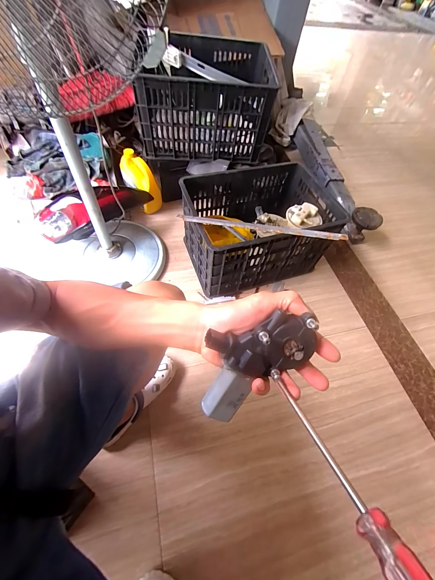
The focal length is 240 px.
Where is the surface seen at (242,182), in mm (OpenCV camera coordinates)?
(95, -414, 935)

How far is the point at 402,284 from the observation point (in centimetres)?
99.3

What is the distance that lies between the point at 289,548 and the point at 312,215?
0.89 m

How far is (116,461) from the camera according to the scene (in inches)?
24.37

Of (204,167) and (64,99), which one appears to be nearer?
(64,99)

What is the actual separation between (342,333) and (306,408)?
29.7 centimetres

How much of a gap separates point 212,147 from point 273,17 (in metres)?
0.96

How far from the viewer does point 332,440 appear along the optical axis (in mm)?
681

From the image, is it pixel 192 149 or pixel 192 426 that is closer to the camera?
pixel 192 426

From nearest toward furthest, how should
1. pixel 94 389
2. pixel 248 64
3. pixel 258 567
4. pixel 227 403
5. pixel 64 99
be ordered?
1. pixel 227 403
2. pixel 94 389
3. pixel 64 99
4. pixel 258 567
5. pixel 248 64

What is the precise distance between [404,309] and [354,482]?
2.078ft

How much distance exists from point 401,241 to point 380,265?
219 mm

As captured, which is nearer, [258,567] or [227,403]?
[227,403]

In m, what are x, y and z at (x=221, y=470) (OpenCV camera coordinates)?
(0.010, 0.467, 0.628)

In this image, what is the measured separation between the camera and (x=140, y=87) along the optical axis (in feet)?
2.36

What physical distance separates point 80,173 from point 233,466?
85.4 cm

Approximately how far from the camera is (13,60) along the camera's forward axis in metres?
0.39

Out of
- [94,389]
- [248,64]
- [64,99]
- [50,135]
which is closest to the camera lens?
[94,389]

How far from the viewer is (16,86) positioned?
16.53 inches

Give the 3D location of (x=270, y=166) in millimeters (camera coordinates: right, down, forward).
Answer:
(199, -465, 914)

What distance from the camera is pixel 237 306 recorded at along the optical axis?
0.25 meters

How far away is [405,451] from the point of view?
2.171 ft

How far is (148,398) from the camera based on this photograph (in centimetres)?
65.2
